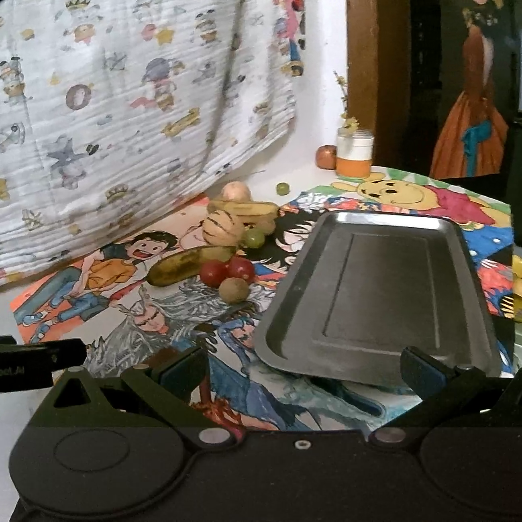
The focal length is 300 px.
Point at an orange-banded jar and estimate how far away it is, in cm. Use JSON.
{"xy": [354, 162], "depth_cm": 60.3}
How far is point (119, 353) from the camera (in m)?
0.22
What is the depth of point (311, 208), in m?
0.49
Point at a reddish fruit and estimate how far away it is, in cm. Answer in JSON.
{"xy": [240, 267], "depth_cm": 30.1}
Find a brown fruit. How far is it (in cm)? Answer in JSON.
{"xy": [233, 290], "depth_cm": 28.0}
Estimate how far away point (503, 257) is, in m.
0.34
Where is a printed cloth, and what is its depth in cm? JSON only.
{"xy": [113, 111], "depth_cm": 28.9}
